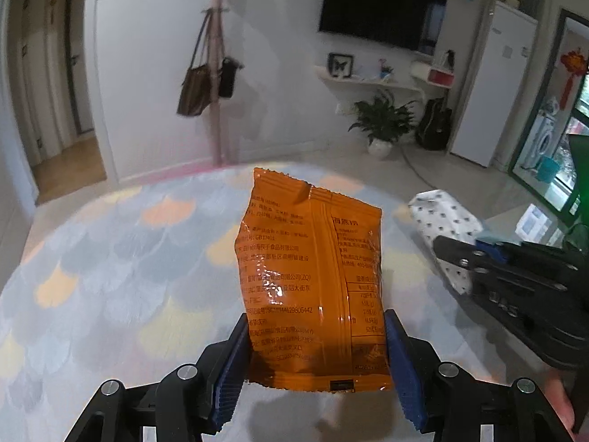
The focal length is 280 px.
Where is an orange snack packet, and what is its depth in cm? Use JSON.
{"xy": [313, 284], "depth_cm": 10.9}
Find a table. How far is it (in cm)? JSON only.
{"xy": [94, 276], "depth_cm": 18.8}
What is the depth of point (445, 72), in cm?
179.6
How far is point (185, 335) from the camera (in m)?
0.174
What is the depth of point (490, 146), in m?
2.203
